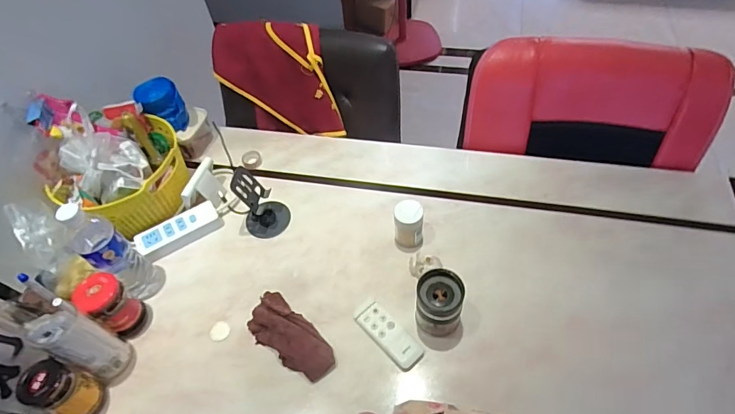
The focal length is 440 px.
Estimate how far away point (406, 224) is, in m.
0.757
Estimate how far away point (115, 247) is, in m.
0.688
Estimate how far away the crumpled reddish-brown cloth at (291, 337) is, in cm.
71.2
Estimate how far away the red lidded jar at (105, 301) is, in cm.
72.2
